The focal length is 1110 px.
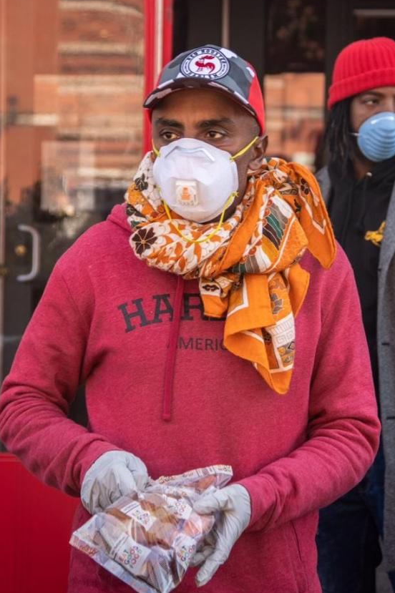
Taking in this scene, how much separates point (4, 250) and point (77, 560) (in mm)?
2086

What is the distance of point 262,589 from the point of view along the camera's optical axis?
196cm

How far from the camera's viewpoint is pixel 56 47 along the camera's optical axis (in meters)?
3.91

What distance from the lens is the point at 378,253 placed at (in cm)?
310

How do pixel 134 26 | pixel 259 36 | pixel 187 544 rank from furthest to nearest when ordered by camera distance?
1. pixel 259 36
2. pixel 134 26
3. pixel 187 544

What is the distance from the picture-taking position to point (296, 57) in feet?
19.3

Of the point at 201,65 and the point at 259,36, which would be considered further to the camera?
the point at 259,36

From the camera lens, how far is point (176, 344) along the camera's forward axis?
6.36 feet

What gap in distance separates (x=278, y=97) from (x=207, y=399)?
4339 millimetres

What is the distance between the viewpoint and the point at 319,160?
6204 millimetres

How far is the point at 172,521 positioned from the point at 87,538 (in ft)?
0.45

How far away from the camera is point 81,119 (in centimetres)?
393

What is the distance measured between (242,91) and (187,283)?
0.37m

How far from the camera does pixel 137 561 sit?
169cm

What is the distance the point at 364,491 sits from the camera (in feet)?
10.5

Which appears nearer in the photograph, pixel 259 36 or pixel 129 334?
pixel 129 334

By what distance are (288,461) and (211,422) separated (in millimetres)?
146

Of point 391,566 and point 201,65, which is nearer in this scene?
point 201,65

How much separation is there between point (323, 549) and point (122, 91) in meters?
1.71

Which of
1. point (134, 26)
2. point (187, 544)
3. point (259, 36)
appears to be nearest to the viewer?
point (187, 544)

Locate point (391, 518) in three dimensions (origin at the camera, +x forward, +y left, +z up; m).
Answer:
(3.04, -0.52, -0.60)

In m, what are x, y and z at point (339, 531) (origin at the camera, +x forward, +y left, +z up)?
(3.26, -0.41, -0.68)

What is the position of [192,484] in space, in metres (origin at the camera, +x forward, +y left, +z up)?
(1.78, 0.01, -0.30)
